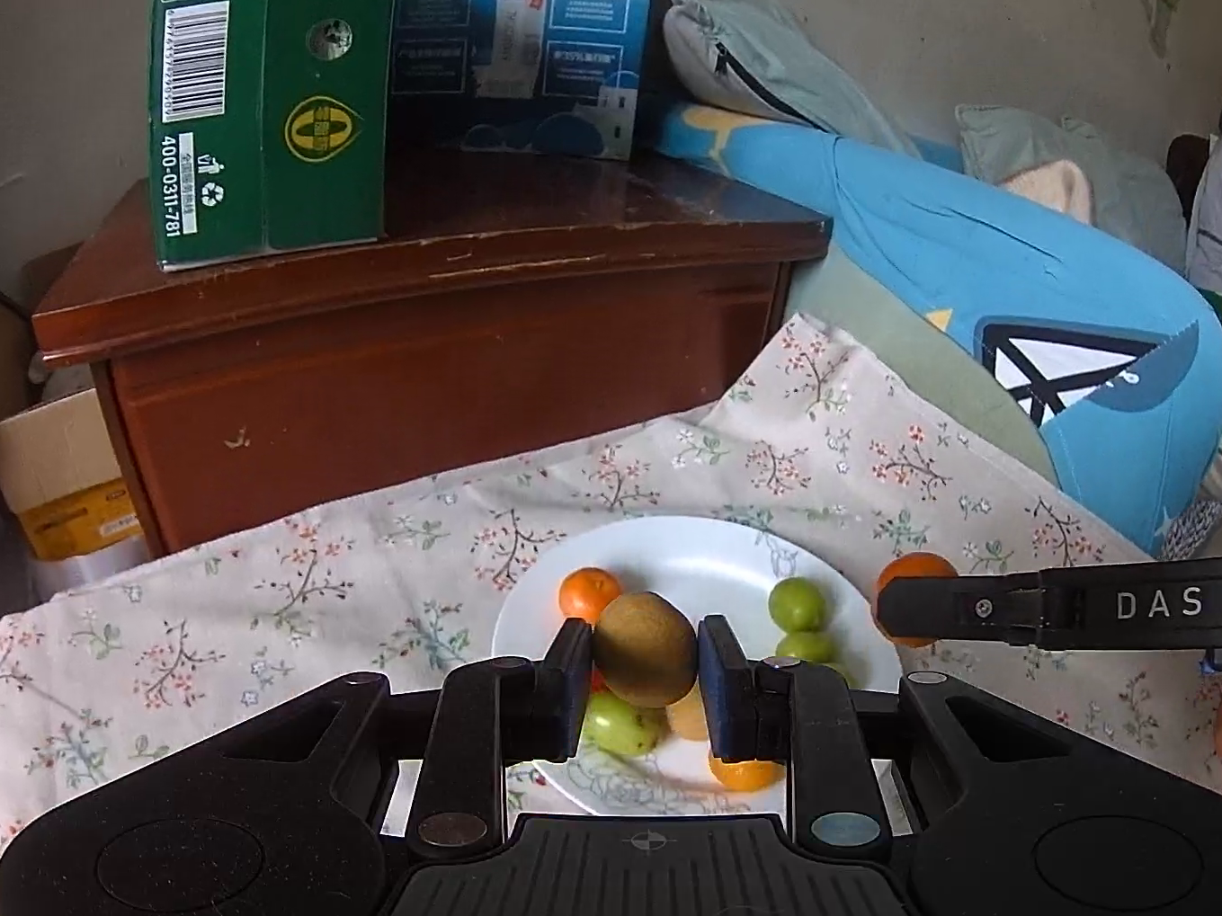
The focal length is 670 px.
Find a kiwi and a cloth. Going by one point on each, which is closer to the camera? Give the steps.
Kiwi: at (646, 656), depth ≈ 14.0 cm
Cloth: at (816, 449), depth ≈ 48.5 cm
Compare the depths: 14.0 < 48.5
Answer: kiwi
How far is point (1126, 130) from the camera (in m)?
1.26
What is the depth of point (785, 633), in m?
0.35
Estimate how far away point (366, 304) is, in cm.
30.4
